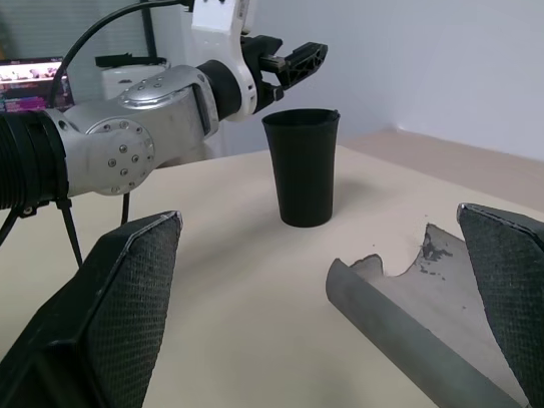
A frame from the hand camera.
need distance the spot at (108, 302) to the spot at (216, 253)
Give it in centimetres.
33.3

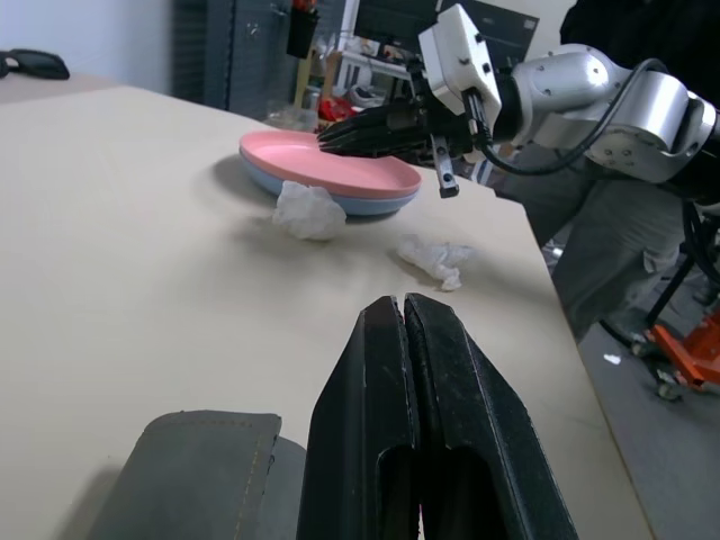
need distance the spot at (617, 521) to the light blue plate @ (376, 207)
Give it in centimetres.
29.9

